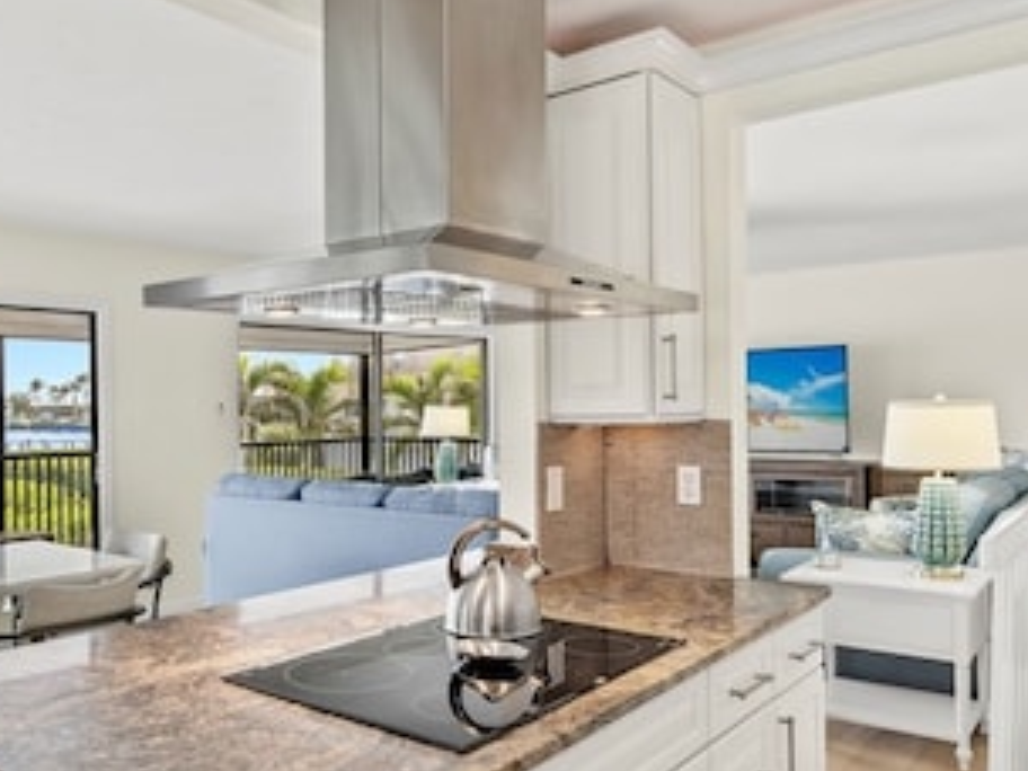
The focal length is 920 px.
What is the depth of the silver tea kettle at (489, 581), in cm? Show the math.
Edges: (494, 517), (494, 643)
Real size ≈ 25.4 cm
Apparent size = 643 − 517 = 126 px
Distance from the camera = focal length × real size / apparent size = 920 × 25.4 / 126 = 185.5 cm
